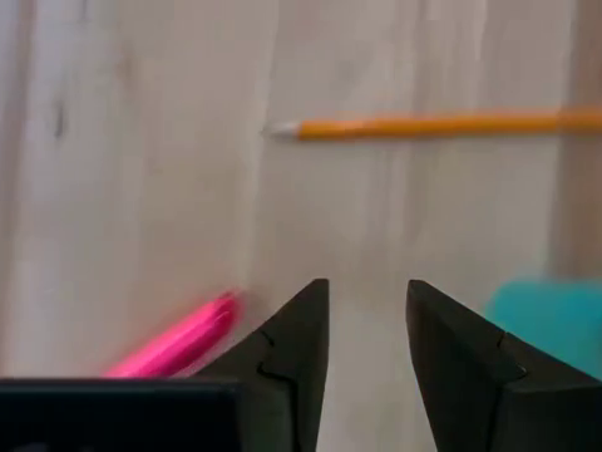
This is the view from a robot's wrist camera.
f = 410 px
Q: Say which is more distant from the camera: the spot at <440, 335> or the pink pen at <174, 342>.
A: pink pen at <174, 342>
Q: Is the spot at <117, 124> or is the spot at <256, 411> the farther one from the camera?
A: spot at <117, 124>
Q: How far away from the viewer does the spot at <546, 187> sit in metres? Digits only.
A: 0.178
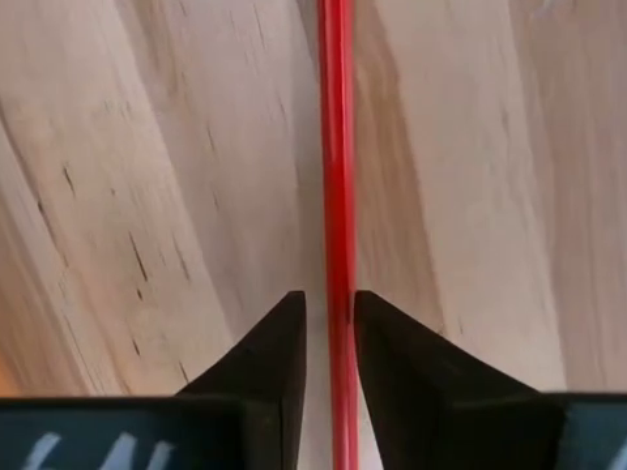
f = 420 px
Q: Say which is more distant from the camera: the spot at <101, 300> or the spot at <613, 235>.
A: spot at <101, 300>
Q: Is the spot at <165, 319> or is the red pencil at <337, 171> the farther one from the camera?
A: spot at <165, 319>
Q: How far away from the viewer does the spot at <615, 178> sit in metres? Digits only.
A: 0.101
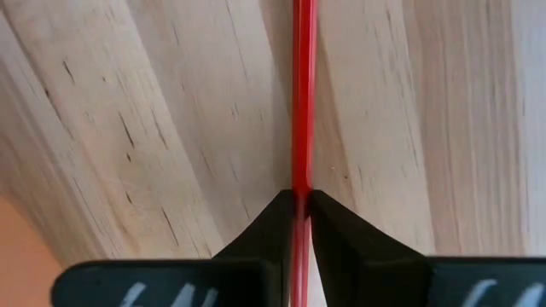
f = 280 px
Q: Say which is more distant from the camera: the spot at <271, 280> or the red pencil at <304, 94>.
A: red pencil at <304, 94>
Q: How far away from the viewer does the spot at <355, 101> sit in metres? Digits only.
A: 0.099
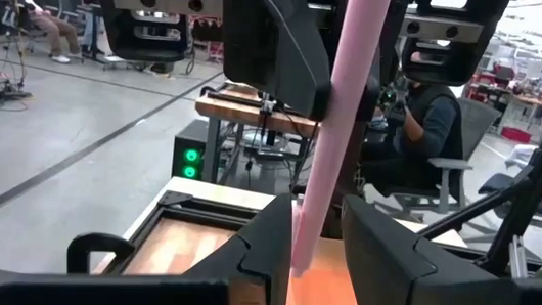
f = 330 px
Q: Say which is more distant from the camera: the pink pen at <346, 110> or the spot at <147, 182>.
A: spot at <147, 182>
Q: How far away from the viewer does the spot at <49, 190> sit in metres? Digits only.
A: 2.266
